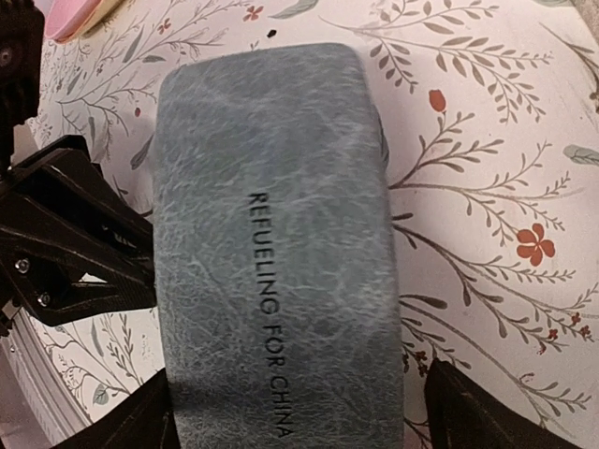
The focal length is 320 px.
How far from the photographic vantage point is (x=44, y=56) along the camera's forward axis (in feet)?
1.099

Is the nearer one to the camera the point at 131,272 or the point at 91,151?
the point at 131,272

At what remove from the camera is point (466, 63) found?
10.1cm

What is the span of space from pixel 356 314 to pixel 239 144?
5.6 cm

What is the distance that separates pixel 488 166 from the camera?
0.096 meters

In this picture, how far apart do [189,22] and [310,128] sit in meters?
0.155

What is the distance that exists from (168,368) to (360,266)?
0.210 feet

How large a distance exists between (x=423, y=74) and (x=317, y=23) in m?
0.058

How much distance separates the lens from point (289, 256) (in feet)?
0.266

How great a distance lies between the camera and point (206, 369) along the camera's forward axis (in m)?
0.081

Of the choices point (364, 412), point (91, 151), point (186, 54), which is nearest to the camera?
point (364, 412)

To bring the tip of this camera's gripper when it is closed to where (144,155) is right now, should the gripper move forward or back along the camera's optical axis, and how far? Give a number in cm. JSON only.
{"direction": "forward", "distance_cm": 7.7}

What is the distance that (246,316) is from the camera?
0.266 ft

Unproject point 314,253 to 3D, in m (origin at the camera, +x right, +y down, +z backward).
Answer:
(0.004, 0.008, -0.080)

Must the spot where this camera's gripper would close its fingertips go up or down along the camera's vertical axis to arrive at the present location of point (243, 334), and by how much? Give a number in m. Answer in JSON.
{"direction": "up", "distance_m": 0.023}

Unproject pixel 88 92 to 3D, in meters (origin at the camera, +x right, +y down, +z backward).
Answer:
(-0.188, -0.116, -0.223)

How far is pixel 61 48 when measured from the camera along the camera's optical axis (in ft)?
0.970

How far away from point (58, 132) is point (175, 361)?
0.290 meters

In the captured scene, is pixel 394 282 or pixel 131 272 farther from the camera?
pixel 131 272

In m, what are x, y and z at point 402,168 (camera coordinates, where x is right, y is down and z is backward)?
(0.036, -0.019, -0.109)

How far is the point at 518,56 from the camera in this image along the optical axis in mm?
92

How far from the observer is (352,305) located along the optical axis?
0.077 metres

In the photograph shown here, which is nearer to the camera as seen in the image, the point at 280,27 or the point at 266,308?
the point at 266,308

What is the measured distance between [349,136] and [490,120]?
0.058m

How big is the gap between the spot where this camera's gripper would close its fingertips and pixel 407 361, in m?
0.037

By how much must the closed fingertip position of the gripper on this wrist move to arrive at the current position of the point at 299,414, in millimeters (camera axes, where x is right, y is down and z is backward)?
(-2, -1, 18)

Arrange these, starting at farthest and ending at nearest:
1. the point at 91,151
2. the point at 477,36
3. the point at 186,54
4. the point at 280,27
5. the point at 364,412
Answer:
1. the point at 91,151
2. the point at 186,54
3. the point at 280,27
4. the point at 477,36
5. the point at 364,412
